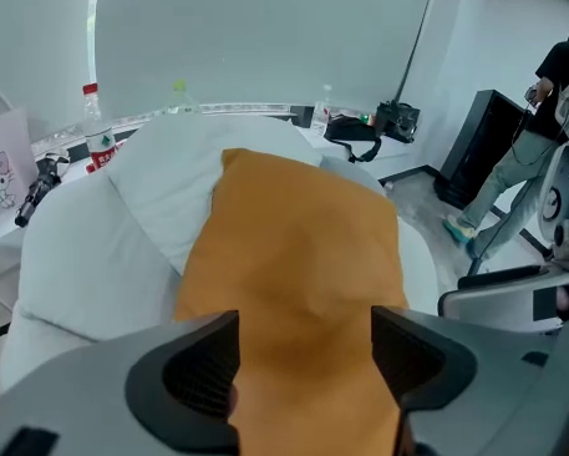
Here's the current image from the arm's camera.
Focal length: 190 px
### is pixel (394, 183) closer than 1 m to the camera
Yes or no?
no

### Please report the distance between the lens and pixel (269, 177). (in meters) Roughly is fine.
0.30 m

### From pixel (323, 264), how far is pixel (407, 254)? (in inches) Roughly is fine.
12 in

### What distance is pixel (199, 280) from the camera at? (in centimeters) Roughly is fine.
23 cm

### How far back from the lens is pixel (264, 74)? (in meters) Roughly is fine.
0.57 m

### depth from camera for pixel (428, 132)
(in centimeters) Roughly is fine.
130 cm

